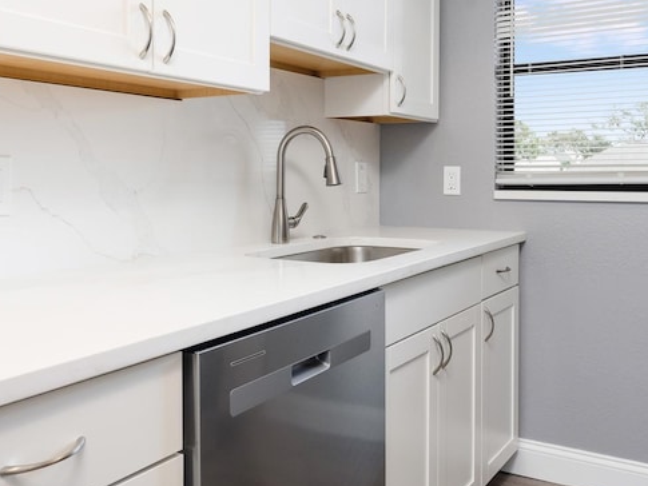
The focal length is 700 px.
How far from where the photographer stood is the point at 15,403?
0.82 meters

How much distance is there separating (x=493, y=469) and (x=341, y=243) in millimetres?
911

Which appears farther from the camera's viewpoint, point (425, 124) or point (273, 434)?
point (425, 124)

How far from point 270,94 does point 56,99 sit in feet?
2.54

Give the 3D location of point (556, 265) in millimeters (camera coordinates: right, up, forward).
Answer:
(845, -80, 2506)

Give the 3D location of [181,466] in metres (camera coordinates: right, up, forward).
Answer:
(-0.21, -0.33, 1.04)

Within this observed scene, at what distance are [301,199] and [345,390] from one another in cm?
105

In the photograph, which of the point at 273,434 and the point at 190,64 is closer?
the point at 273,434

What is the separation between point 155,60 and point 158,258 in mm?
584

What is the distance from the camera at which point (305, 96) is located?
2347 millimetres

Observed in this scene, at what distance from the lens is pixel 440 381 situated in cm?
190

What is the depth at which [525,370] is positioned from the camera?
2.59 meters

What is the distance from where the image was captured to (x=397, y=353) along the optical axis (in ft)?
5.43

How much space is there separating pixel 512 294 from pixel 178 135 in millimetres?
1303

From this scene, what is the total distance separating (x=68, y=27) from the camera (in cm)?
123

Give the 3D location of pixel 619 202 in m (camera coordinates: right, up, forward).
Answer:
(1.02, 0.14, 2.37)

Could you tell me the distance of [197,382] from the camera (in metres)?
1.03

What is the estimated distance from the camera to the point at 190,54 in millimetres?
1449

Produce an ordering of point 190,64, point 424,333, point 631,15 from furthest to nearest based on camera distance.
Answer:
point 631,15, point 424,333, point 190,64

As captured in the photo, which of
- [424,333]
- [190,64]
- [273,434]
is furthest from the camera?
[424,333]

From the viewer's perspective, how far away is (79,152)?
1.61 meters

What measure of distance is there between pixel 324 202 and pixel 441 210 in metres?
0.51

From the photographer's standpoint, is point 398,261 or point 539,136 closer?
point 398,261
